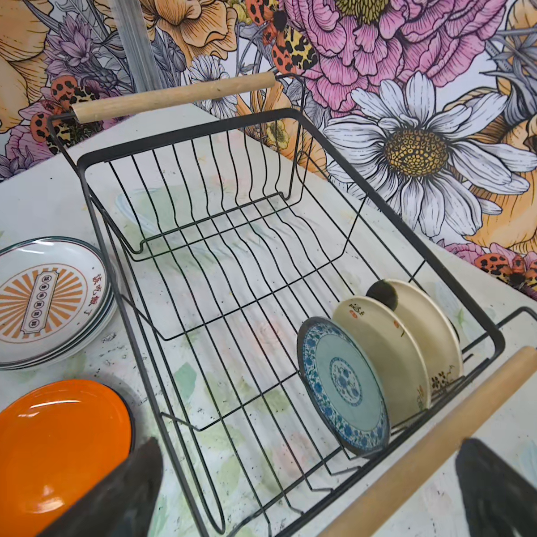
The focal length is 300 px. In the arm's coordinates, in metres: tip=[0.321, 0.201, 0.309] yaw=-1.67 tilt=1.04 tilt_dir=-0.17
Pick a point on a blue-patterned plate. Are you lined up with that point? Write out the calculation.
Blue-patterned plate: at (343, 384)
Where the gripper would land if lowered vertically: (279, 483)
Gap right in the picture ≈ 0.067 m
Gap up in the picture ≈ 0.088 m
Picture right, in the arm's axes = (cos(yaw), sin(yaw)) = (cos(-1.67), sin(-1.67)) = (-0.099, -0.995)
Picture up, in the arm's axes = (-sin(yaw), cos(yaw)) = (0.995, -0.099)
Move = gap right × picture right + gap up × picture up = 0.067 × (-0.099, -0.995) + 0.088 × (0.995, -0.099) = (0.081, -0.075) m
New position = tip + move = (0.321, 0.201) + (0.081, -0.075) = (0.402, 0.126) m
Length of the move = √(0.081² + (-0.075)²) = 0.110 m
Lined up (within 0.02 m)? 0.110 ≥ 0.02, so no
